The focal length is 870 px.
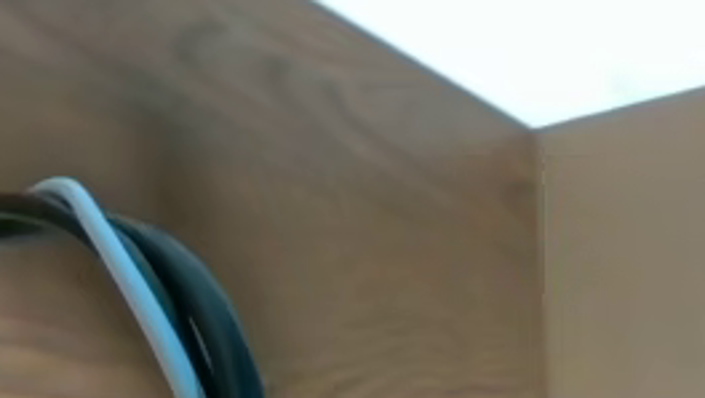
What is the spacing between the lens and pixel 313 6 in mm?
718

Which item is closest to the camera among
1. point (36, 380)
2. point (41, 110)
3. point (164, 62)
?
point (36, 380)

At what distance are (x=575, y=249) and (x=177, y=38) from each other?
569 millimetres

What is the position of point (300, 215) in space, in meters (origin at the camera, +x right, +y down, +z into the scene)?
(-0.040, 0.013, 0.654)

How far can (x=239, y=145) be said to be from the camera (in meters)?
0.61

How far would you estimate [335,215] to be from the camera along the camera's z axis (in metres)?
0.69

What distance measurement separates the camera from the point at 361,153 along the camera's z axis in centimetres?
73.8

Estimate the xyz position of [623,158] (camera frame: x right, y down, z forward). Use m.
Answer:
(0.288, -0.041, 0.977)

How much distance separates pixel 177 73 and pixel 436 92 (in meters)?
0.35

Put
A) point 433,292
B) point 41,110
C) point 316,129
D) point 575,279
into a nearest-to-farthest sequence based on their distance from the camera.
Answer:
point 41,110 → point 316,129 → point 433,292 → point 575,279

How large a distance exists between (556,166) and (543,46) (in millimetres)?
218

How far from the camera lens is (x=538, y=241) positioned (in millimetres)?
1008

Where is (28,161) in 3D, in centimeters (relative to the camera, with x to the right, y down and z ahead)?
(-17.7, -2.1, 46.1)

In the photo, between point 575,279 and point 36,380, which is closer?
point 36,380

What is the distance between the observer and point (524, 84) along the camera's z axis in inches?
36.15

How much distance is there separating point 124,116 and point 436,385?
39.3 centimetres

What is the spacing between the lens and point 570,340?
3.187 feet

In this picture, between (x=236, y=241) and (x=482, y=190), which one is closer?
(x=236, y=241)

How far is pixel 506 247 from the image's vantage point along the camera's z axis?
0.94 m

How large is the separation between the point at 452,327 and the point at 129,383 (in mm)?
393

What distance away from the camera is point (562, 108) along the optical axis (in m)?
0.99

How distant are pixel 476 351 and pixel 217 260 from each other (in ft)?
1.18

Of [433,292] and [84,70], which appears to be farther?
[433,292]
